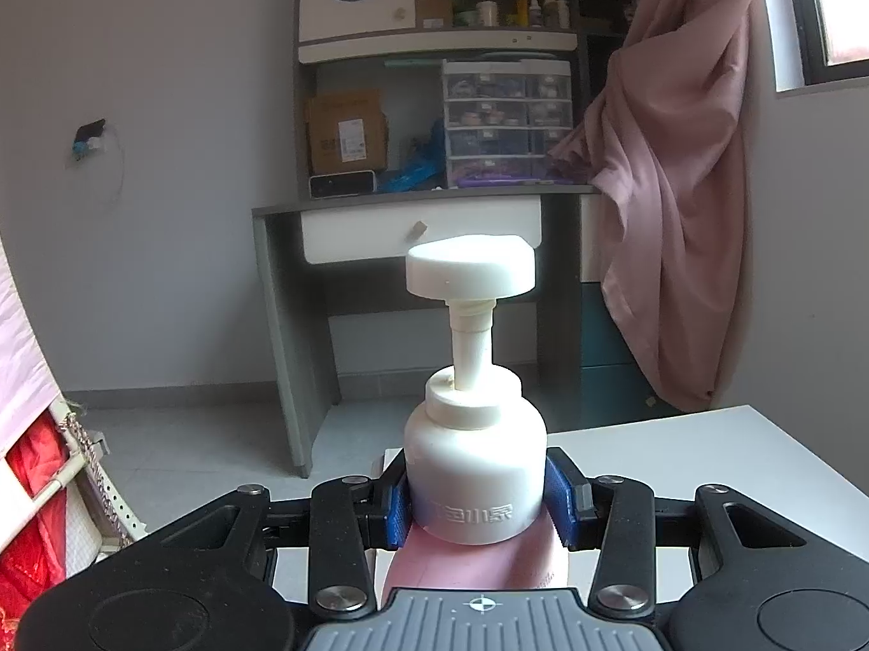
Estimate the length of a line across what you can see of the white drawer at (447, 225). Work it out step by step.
True size ~ 57.5 cm
Endpoints: (303, 236), (540, 218)
Size in the image = sqrt((540 - 303)**2 + (236 - 218)**2) = 238 px
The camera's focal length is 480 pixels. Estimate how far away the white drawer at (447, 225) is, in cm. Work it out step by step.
Depth = focal length * true size / size in the image = 480 * 57.5 / 238 = 116.0 cm
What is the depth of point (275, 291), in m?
1.117
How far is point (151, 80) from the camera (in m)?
1.337
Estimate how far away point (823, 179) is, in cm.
76.1
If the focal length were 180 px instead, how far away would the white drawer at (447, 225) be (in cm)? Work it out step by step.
Depth = focal length * true size / size in the image = 180 * 57.5 / 238 = 43.5 cm
